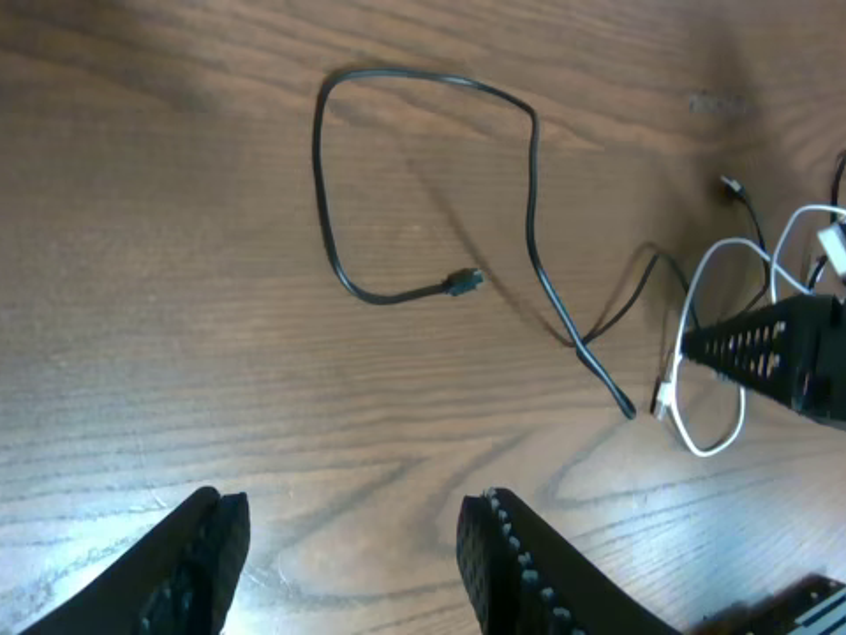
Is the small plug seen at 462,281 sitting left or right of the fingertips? right
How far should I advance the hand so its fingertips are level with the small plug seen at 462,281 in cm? 23.5 centimeters
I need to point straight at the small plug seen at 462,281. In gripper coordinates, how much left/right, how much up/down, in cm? right 6.2 centimeters; down 5.4 centimeters
